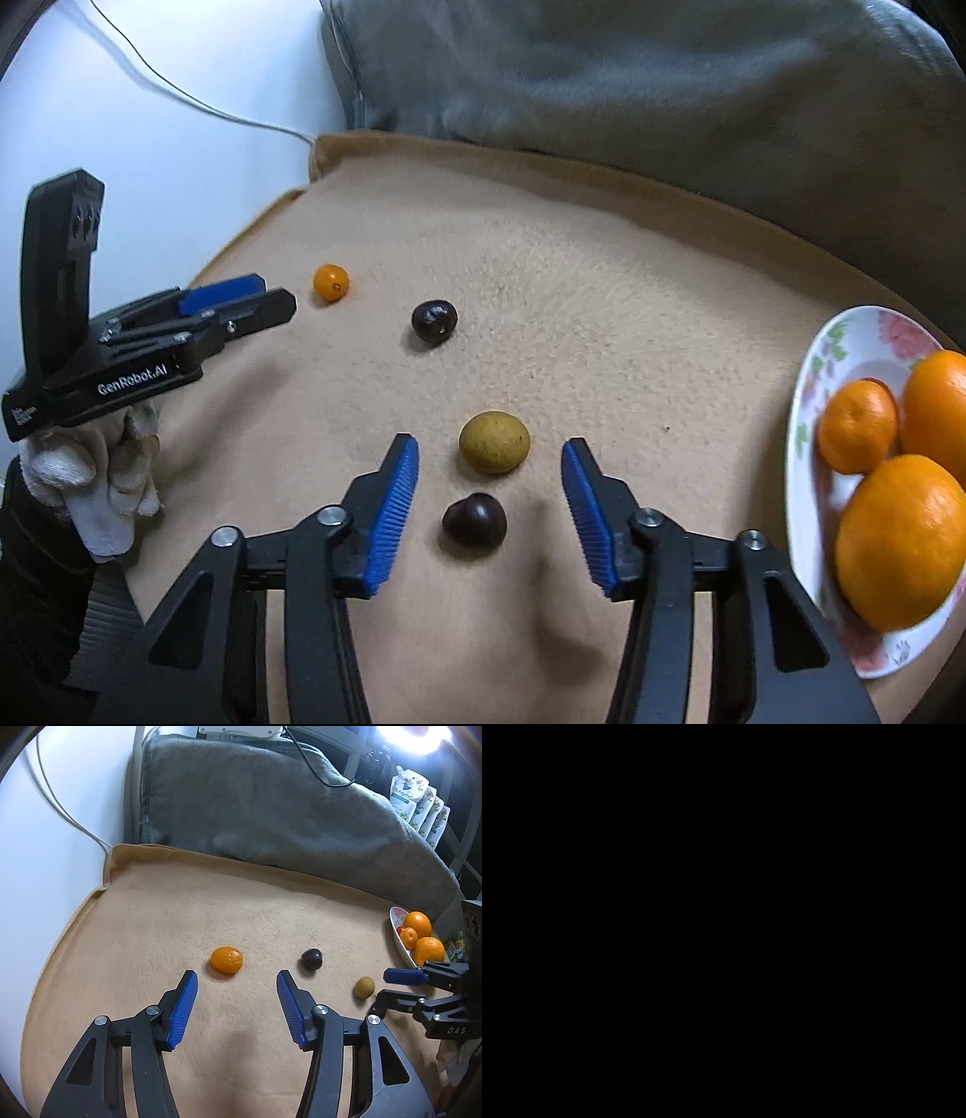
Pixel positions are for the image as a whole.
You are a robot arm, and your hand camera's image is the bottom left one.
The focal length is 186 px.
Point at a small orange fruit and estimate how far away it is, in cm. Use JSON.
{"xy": [227, 959], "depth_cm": 15.3}
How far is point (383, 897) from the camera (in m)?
0.30
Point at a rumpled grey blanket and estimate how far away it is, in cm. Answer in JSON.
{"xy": [256, 807], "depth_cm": 20.6}
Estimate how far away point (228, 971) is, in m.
0.15
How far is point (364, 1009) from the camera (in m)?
0.15
